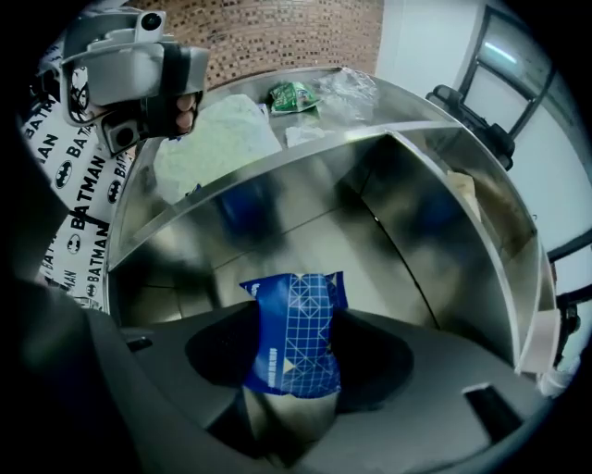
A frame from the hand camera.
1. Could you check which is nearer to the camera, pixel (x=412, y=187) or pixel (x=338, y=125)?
Pixel (x=412, y=187).
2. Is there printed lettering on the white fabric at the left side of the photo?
Yes, there is.
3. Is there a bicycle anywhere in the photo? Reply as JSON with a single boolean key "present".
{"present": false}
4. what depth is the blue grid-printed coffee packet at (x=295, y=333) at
About 0.076 m.
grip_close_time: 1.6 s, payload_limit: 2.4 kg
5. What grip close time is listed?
1.6 s
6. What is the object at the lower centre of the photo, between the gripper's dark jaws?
It is a blue packet with a pattern of pale lines.
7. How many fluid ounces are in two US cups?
16 fluid ounces
